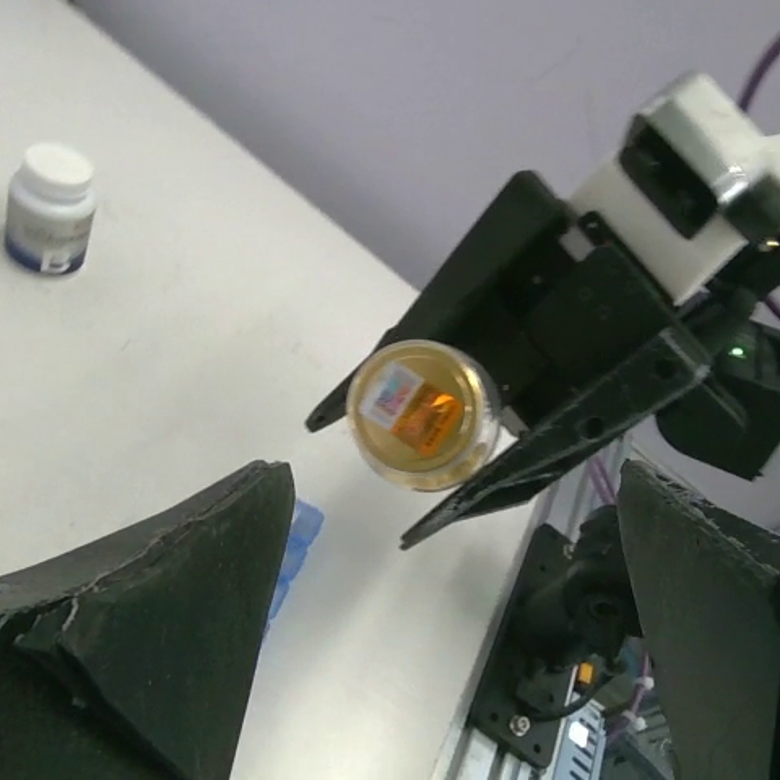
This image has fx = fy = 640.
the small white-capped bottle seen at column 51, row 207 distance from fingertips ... 39.7 cm
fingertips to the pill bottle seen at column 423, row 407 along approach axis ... 3.4 cm
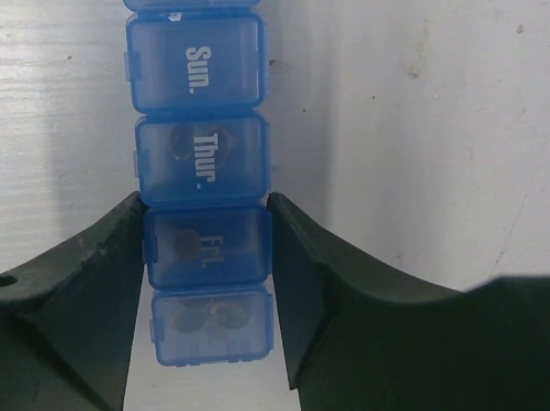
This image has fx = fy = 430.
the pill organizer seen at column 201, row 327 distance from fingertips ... 4.1 cm
